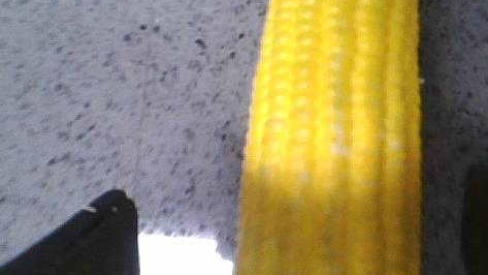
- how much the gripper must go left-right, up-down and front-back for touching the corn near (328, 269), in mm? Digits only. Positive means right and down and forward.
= [5, 8, -6]
